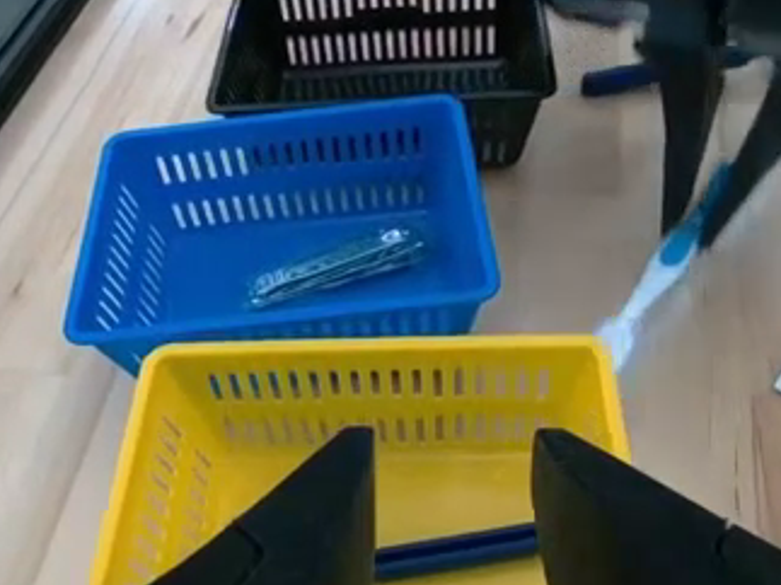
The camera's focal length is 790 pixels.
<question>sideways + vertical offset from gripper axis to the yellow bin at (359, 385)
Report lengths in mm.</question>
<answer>left by 20 millimeters, down by 53 millimeters</answer>
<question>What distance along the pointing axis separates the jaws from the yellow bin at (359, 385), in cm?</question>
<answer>15.0 centimeters</answer>
